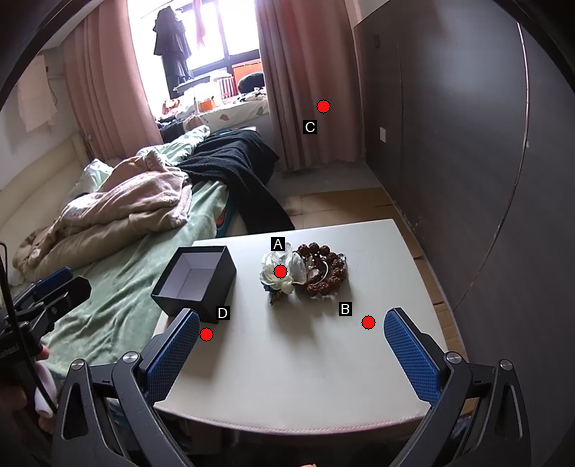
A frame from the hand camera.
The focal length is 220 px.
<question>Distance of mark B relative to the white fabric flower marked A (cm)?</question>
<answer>14.1</answer>
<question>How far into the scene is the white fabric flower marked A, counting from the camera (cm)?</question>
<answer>31.2</answer>
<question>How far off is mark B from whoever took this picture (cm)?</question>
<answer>27.4</answer>
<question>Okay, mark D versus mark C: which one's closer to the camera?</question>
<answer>mark D</answer>
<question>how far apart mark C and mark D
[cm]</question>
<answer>160.5</answer>
